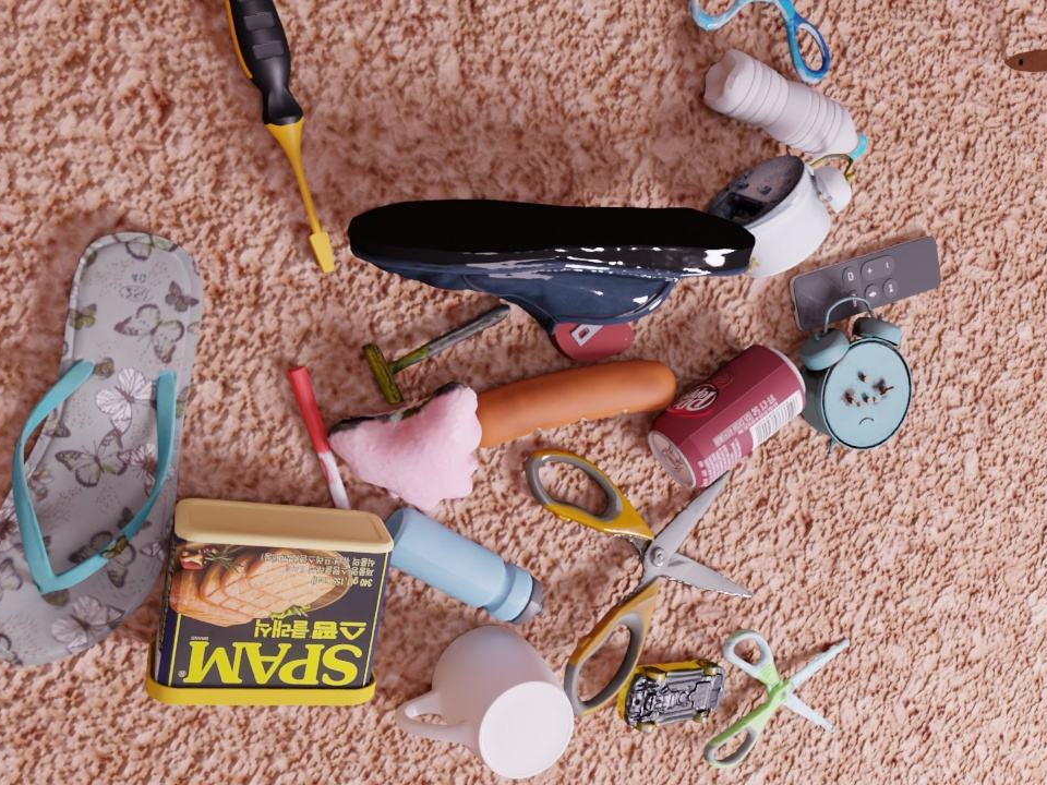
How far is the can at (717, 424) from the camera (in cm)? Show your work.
Edge pixels: (661, 466), (795, 366)
Physical size across the line of sight ≈ 12.5 cm
Apparent size = sqrt((795 - 661)^2 + (466 - 366)^2) = 167 px
Focal length ≈ 1000 px
Depth = focal length * physical size / apparent size = 1000 * 12.5 / 167 = 74.9 cm
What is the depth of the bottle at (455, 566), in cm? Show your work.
Edge pixels: (385, 526), (541, 610)
Physical size across the line of sight ≈ 12.4 cm
Apparent size = sqrt((541 - 385)^2 + (610 - 526)^2) = 177 px
Depth = focal length * physical size / apparent size = 1000 * 12.4 / 177 = 70.1 cm
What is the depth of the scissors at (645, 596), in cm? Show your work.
Edge pixels: (548, 448), (597, 709)
Physical size across the line of sight ≈ 19.8 cm
Apparent size = sqrt((597 - 548)^2 + (709 - 448)^2) = 266 px
Depth = focal length * physical size / apparent size = 1000 * 19.8 / 266 = 74.4 cm
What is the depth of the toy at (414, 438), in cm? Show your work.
Edge pixels: (331, 447), (477, 396)
Physical size across the line of sight ≈ 10.2 cm
Apparent size = sqrt((477 - 331)^2 + (447 - 396)^2) = 155 px
Depth = focal length * physical size / apparent size = 1000 * 10.2 / 155 = 65.8 cm
